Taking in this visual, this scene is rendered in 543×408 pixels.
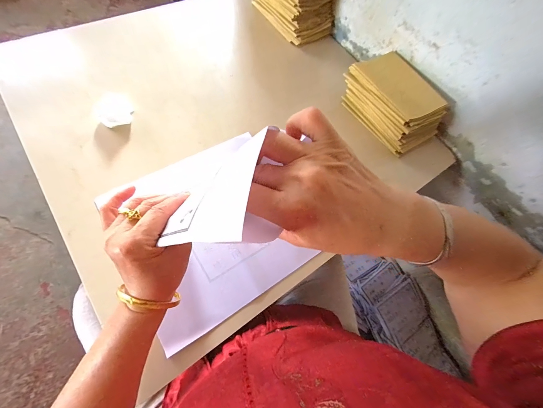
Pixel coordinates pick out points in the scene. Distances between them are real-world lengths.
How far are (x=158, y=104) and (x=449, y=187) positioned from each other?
30.85 inches

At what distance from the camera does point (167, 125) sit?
0.538 metres

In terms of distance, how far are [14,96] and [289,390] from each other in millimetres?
717

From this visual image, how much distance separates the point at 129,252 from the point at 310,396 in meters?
0.203

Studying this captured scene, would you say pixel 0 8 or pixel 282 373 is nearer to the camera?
pixel 282 373

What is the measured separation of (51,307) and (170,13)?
113.0 cm

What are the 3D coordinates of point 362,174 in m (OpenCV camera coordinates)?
(0.066, -0.021, 0.176)

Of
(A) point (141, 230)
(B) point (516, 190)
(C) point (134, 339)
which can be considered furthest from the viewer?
(B) point (516, 190)

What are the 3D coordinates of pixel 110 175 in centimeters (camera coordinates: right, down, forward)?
(-31.3, -5.6, 47.1)

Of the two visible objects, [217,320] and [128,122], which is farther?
[128,122]

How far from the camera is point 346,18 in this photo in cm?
67.2

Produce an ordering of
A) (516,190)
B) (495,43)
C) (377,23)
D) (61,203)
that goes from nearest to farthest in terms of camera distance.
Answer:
1. (61,203)
2. (495,43)
3. (516,190)
4. (377,23)

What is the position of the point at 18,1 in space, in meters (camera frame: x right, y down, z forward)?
(-1.539, -1.229, 1.478)

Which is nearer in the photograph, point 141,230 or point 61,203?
point 141,230

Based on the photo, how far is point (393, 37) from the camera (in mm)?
601

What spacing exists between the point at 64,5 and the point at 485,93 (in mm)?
2257

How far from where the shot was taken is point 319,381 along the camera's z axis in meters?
0.229

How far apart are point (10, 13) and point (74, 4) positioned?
0.340 metres

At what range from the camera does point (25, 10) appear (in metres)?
1.466

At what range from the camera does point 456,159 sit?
626 mm

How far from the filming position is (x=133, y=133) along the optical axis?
0.507m

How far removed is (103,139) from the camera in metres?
0.495

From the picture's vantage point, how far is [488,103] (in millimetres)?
522
